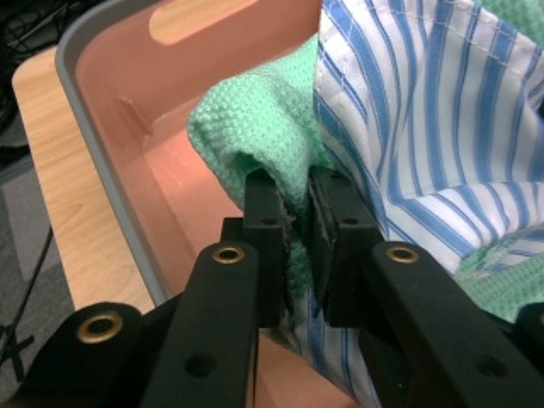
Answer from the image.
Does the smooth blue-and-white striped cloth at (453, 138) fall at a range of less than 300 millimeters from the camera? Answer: yep
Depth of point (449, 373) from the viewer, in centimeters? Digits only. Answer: 4.8
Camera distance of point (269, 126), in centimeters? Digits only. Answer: 9.7
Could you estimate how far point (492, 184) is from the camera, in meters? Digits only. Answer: 0.113
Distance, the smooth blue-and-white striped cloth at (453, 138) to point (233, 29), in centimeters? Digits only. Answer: 19.2
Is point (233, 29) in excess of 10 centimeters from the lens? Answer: yep
